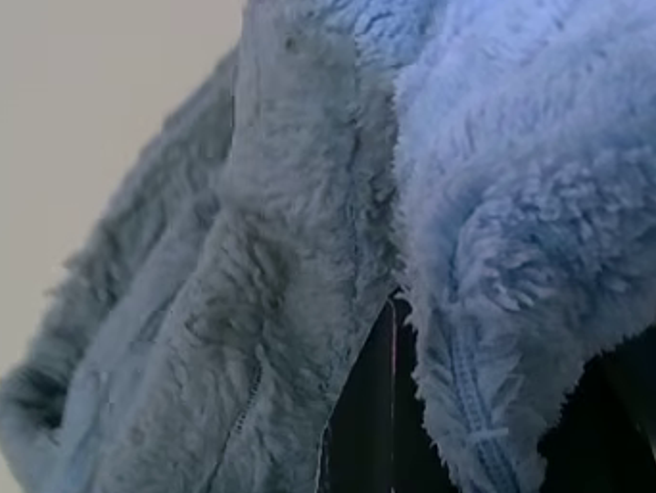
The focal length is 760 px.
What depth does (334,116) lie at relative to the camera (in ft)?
0.350

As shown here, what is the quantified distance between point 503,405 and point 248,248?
0.049 meters

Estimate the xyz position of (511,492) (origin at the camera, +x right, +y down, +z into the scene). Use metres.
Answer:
(0.020, 0.026, 0.079)

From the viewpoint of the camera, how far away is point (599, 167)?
0.250 feet

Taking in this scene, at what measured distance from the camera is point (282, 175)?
0.111 meters

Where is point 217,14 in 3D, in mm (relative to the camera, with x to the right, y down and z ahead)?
(-27, -57, 190)

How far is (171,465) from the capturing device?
4.62 inches

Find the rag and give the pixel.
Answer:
(572,116)

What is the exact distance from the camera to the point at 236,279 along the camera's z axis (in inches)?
4.47

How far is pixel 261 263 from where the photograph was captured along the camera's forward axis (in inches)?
4.45

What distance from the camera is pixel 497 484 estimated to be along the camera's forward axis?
0.259 ft

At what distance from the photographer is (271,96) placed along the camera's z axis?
11.1 centimetres
